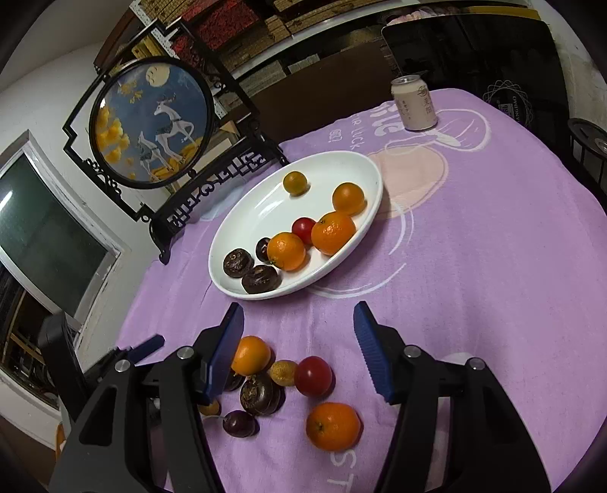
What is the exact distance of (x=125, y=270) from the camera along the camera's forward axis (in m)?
1.09

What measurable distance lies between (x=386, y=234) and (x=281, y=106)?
1048 mm

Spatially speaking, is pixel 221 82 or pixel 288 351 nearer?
pixel 288 351

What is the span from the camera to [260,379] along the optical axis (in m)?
0.17

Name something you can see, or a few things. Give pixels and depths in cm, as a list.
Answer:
- white plate (243, 212): 38.2 cm
- dark wrinkled fruit (260, 394): 16.2 cm
- small yellow fruit (283, 372): 16.9 cm
- dark cherry (239, 423): 15.1 cm
- beverage can (414, 102): 28.3 cm
- framed deer screen (152, 121): 36.8 cm

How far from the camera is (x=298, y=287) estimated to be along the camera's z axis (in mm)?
209

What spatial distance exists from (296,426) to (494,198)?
281mm

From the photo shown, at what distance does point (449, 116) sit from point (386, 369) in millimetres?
422

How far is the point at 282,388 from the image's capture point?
17.9 centimetres

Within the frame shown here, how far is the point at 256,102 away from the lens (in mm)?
1004

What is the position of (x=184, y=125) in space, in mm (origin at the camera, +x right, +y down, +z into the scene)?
(-246, -259, 402)

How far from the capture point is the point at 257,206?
386 millimetres

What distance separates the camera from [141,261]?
119.0 centimetres

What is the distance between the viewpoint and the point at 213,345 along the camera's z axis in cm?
8.2

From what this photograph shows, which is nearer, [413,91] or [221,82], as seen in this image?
[413,91]

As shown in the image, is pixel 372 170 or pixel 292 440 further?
pixel 372 170

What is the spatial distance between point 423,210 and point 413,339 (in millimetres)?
135

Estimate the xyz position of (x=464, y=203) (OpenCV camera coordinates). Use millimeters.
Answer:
(168, -45, 194)
